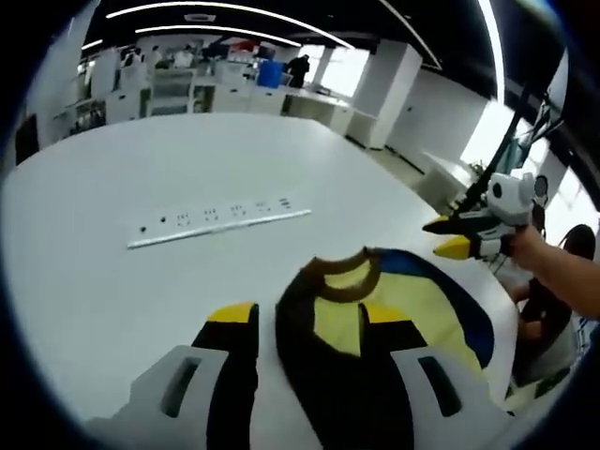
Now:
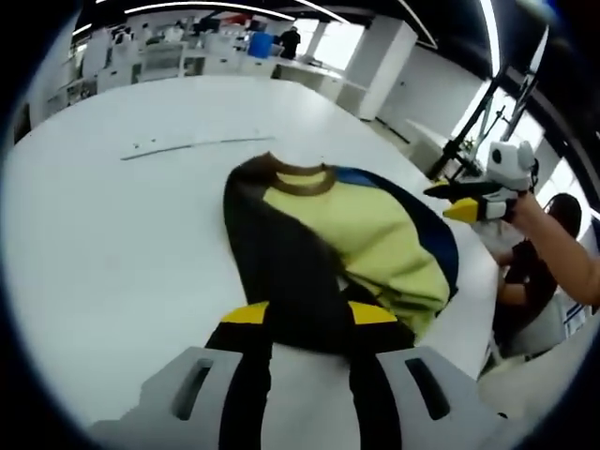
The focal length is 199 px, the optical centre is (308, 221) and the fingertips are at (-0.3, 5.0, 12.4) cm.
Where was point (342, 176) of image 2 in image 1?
[386, 264]
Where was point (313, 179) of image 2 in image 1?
[359, 274]
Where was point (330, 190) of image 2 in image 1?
[377, 286]
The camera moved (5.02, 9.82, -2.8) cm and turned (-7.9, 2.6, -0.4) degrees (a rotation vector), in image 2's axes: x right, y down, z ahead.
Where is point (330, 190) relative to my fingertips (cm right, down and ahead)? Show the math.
In image 1: (377, 286)
Lens distortion: too large to triangulate
Depth ≈ 27.6 cm
Right of the camera = (x - centre x) · depth / focal length = (330 - 308) · 27.6 / 199 = 3.1 cm
Down from the camera = (y - centre y) · depth / focal length = (190 - 221) · 27.6 / 199 = -4.3 cm
Offset = (right, down, depth) - fingertips = (3.1, -4.3, 27.6) - (-0.3, 5.0, 12.4) = (3.4, -9.3, 15.2) cm
Is that point where the fingertips would close? no
